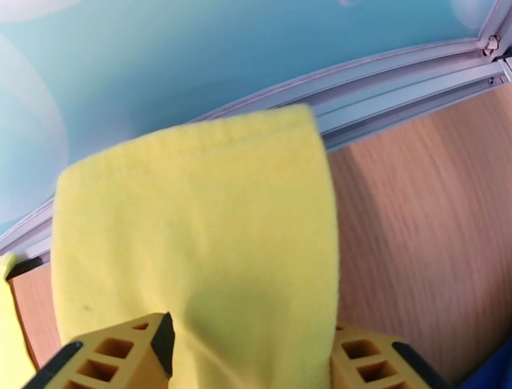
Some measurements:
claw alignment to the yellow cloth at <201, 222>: 17 millimetres to the left; 28 millimetres up
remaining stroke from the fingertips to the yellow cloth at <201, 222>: 29 millimetres
